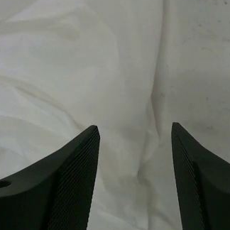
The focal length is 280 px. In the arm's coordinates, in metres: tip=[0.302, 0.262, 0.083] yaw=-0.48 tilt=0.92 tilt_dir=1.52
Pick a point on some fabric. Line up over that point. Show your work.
Fabric: at (58, 78)
Going straight down, the gripper lands at: (178, 115)
Gap right in the picture ≈ -0.113 m
Gap up in the picture ≈ 0.028 m
Picture right, in the arm's axes = (cos(yaw), sin(yaw)) = (cos(-0.48), sin(-0.48)) = (0.887, -0.462)
Picture up, in the arm's axes = (-sin(yaw), cos(yaw)) = (0.462, 0.887)
Move = gap right * picture right + gap up * picture up = -0.113 * (0.887, -0.462) + 0.028 * (0.462, 0.887) = (-0.087, 0.077) m
Target = tip + move = (0.302, 0.262) + (-0.087, 0.077) = (0.215, 0.339) m
Distance to move = sqrt((-0.087)^2 + 0.077^2) = 0.116 m
Lined up already (within 0.02 m)? 0.116 >= 0.02, so no
